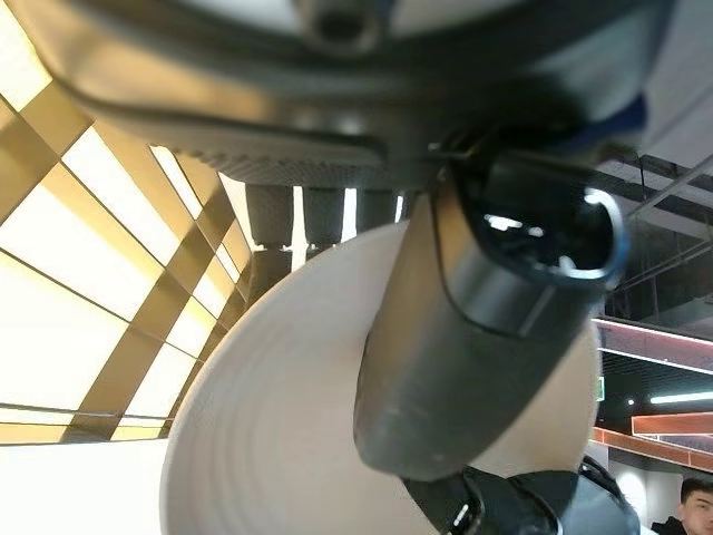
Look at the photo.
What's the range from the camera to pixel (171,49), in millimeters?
45
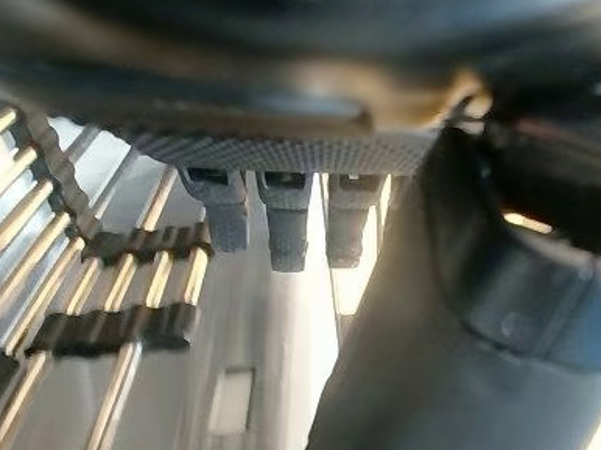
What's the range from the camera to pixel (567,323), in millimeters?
52
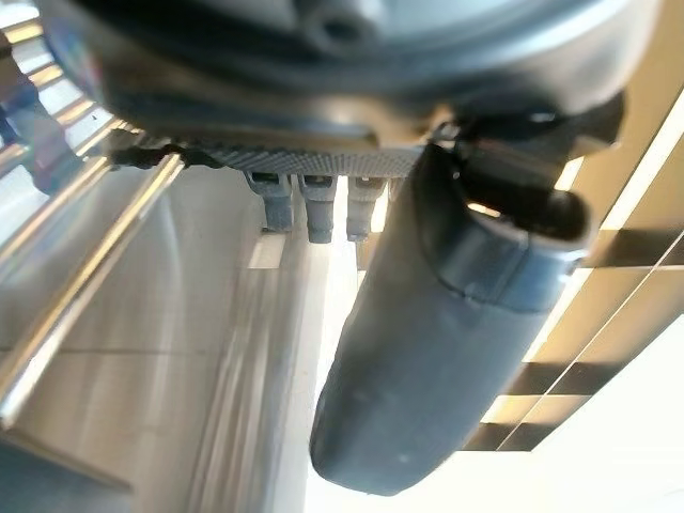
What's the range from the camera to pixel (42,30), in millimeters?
48
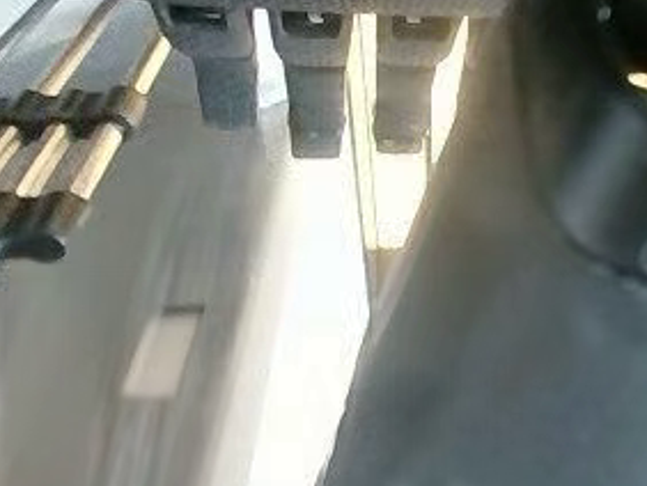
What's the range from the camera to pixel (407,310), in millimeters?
66
